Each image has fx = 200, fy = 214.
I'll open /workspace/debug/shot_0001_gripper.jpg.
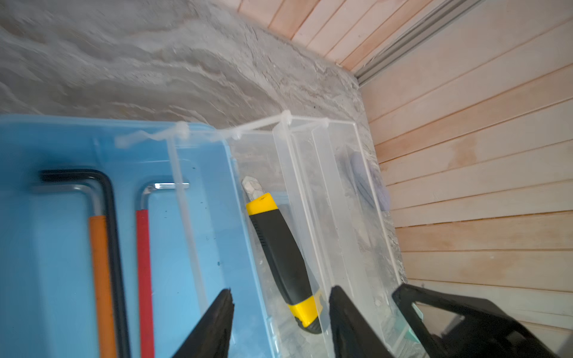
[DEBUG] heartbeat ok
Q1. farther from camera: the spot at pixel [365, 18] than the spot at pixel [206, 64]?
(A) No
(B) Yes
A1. B

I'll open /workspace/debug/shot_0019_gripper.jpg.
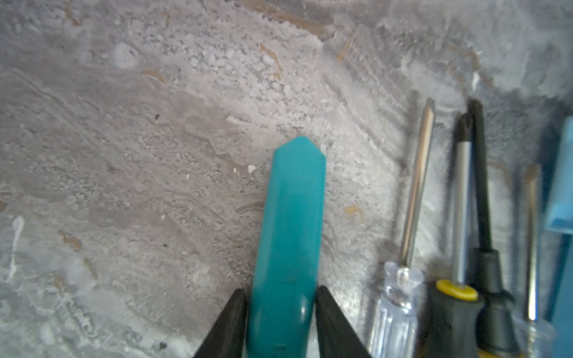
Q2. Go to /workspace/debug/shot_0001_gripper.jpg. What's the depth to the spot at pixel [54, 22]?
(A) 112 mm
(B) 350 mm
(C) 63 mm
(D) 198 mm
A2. D

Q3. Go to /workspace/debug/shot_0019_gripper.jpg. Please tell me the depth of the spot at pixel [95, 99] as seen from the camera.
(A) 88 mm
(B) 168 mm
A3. A

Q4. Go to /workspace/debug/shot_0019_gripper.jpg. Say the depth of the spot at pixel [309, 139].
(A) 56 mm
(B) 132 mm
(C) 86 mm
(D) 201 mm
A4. C

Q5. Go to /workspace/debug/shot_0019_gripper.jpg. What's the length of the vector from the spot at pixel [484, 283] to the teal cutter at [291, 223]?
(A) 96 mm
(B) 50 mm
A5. A

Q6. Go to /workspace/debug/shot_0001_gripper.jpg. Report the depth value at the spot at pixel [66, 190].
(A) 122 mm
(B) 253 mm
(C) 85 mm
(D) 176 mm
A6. D

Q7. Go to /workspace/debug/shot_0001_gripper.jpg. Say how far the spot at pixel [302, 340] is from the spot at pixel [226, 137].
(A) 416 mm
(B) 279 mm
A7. B

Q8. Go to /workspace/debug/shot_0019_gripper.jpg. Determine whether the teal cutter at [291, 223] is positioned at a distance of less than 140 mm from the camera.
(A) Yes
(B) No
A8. A

